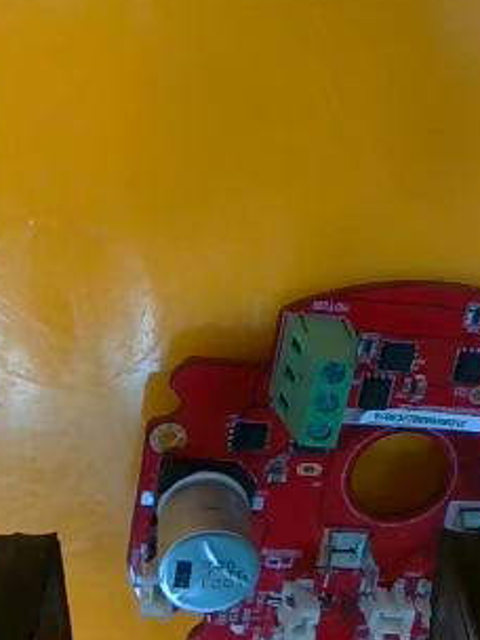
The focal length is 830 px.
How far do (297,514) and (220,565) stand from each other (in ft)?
0.072

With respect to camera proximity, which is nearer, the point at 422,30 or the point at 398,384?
the point at 422,30

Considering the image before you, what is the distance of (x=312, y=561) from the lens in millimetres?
158

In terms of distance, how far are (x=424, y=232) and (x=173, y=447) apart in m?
0.056

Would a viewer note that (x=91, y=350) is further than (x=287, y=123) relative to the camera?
Yes

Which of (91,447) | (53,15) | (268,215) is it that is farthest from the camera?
(91,447)

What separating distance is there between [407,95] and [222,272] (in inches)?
1.61

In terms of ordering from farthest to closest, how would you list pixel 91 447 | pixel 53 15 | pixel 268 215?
pixel 91 447 → pixel 268 215 → pixel 53 15

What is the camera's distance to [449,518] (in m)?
0.158

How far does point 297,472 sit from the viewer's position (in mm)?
150

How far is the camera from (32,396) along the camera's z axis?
0.481 feet

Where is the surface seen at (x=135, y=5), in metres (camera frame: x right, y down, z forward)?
(-0.014, -0.043, 0.108)

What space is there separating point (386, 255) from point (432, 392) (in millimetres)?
26

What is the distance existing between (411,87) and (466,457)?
0.226 feet

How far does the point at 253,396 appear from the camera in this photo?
0.144m

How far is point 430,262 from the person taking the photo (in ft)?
0.452

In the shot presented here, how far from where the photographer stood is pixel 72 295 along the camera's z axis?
0.444ft

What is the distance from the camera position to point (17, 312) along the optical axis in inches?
5.36

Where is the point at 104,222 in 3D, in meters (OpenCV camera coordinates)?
(-0.021, -0.015, 0.128)

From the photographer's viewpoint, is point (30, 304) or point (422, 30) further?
point (30, 304)

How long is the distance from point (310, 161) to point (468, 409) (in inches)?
2.13

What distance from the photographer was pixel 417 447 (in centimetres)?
15.3

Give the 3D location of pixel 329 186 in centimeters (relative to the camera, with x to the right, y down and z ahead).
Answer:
(1.4, -2.1, 12.7)
